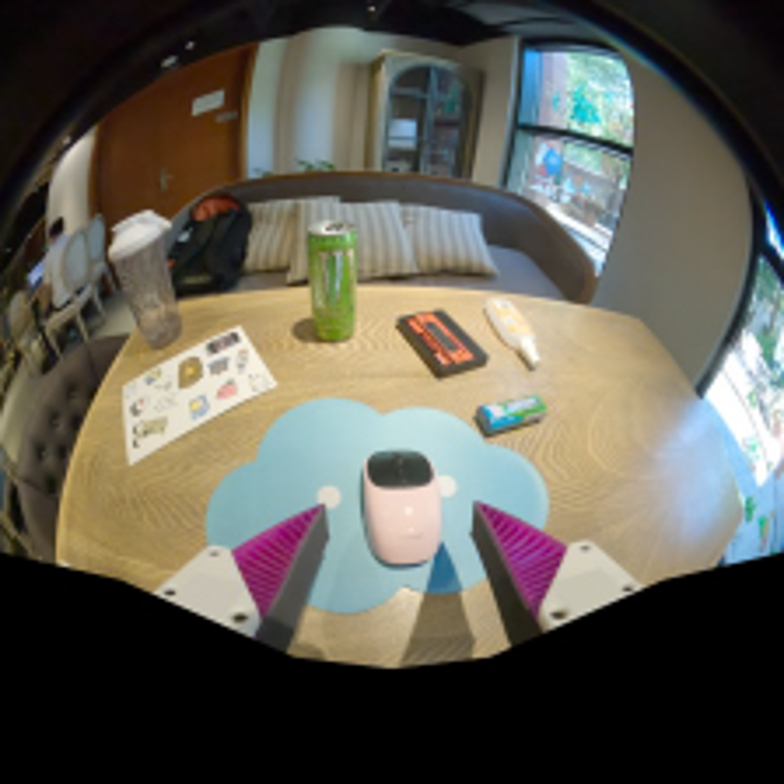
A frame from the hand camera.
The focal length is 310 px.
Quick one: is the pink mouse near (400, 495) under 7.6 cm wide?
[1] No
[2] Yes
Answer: 2
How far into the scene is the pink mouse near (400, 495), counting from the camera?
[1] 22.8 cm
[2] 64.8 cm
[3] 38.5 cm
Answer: 1
